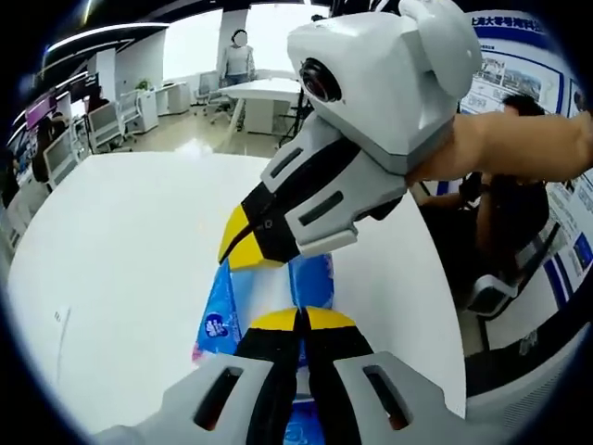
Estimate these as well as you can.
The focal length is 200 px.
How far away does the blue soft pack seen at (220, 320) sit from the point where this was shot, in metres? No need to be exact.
It's about 0.11m away.
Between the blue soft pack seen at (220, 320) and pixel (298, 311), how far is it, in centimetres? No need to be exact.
Looks like 5cm.
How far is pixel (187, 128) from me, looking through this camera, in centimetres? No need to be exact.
That's 260cm.
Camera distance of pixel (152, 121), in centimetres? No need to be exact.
It's about 258cm away.
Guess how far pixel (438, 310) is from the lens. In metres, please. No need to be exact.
Maybe 0.20m.
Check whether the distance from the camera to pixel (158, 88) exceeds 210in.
No
